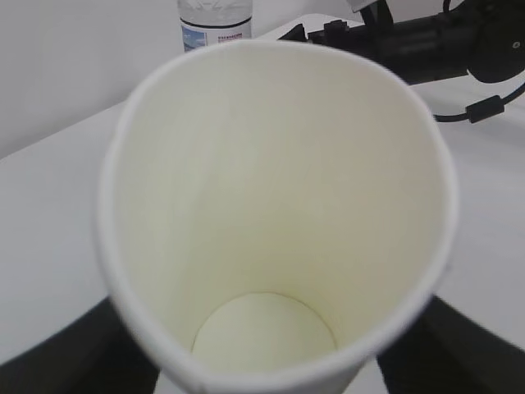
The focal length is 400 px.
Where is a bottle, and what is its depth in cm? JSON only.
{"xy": [215, 20], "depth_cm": 35.1}
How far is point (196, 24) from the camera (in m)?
0.354
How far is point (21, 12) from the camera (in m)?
0.401
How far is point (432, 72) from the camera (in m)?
0.354
